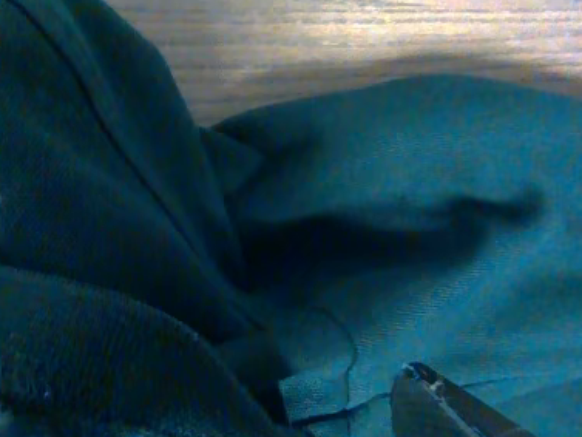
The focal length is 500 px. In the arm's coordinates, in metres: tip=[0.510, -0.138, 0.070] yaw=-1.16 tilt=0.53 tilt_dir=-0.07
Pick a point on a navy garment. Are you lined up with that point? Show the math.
Navy garment: pixel (111, 264)
Where the gripper would land: (166, 316)
Error right in the picture ≈ -0.020 m
Error up in the picture ≈ 0.022 m
Picture right, in the arm's axes = (cos(yaw), sin(yaw)) = (cos(-1.16), sin(-1.16)) = (0.399, -0.917)
Picture up, in the arm's axes = (-sin(yaw), cos(yaw)) = (0.917, 0.399)
Move = error right × picture right + error up × picture up = -0.020 × (0.399, -0.917) + 0.022 × (0.917, 0.399) = (0.012, 0.027) m
Target = tip + move = (0.510, -0.138) + (0.012, 0.027) = (0.522, -0.111) m
Distance to move = √(0.012² + 0.027²) = 0.030 m
Lined up (within 0.02 m)? 0.030 ≥ 0.02, so no
